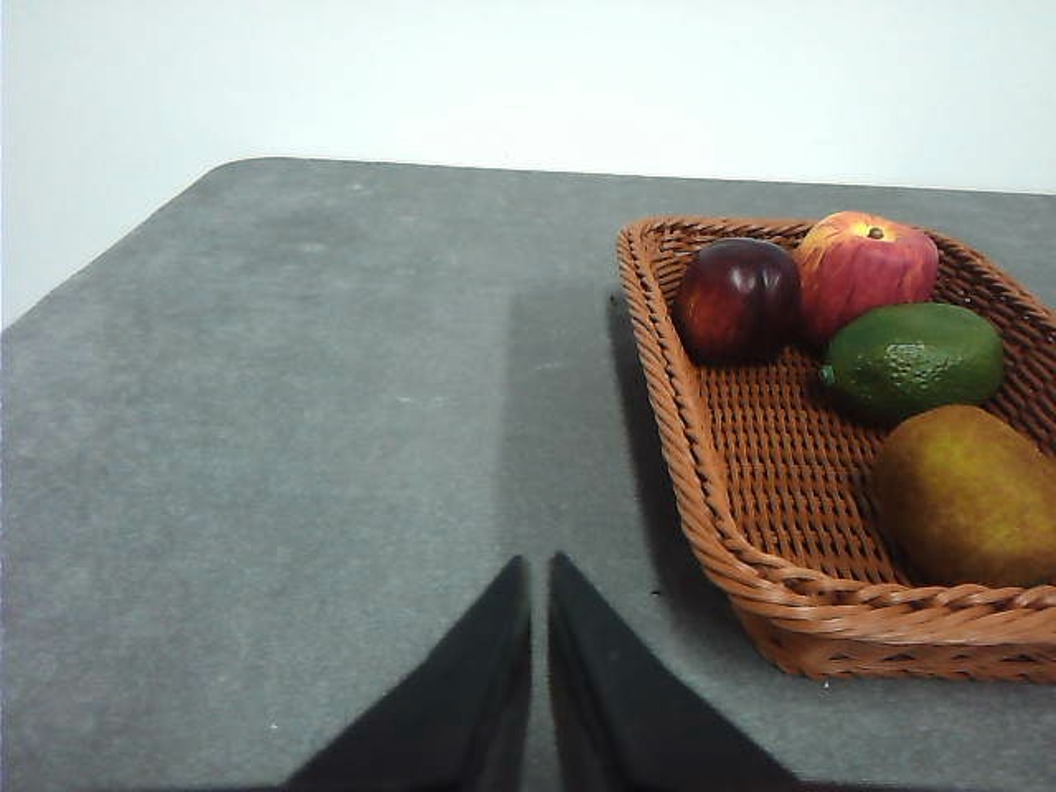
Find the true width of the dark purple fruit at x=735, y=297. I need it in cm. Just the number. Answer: 6.2
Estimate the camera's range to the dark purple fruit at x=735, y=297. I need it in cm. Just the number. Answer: 36.3
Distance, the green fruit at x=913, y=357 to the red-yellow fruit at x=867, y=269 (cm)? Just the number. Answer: 5.7
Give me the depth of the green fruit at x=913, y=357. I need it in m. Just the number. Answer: 0.323
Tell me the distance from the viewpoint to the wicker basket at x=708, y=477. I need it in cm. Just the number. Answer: 23.1
